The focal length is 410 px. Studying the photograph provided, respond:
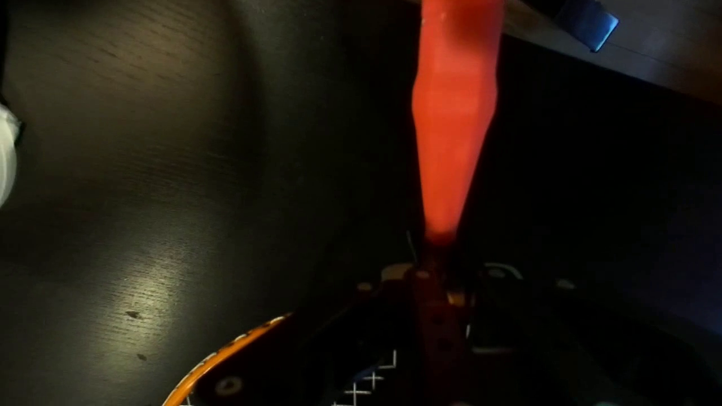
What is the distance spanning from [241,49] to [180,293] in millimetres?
216

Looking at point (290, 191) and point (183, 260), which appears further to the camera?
point (183, 260)

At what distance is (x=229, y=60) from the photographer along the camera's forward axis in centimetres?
29.1

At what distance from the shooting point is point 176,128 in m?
0.309

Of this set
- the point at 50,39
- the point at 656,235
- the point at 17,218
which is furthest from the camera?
the point at 656,235

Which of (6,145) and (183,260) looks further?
(183,260)

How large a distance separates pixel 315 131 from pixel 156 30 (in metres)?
0.126

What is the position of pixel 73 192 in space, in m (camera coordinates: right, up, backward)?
(-0.228, 0.010, -0.325)

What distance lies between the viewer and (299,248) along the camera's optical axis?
0.352m

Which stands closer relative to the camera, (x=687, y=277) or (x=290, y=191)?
(x=290, y=191)

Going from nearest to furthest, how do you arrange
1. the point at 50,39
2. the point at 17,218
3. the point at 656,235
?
the point at 50,39
the point at 17,218
the point at 656,235

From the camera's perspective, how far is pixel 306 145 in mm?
317

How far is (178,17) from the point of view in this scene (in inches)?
10.98

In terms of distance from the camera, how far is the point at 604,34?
0.925 ft

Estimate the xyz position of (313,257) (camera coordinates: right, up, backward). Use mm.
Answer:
(-43, -45, -357)

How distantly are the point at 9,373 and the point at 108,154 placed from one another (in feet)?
0.849

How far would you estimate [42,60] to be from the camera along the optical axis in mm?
287

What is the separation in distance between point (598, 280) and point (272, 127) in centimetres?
31.3

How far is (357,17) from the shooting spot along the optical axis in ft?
0.922

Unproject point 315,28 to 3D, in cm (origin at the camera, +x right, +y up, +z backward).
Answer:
(-3.3, 12.1, -28.3)

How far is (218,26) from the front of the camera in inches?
11.09

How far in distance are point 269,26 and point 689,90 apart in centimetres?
30.7

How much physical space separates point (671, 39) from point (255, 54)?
0.954ft
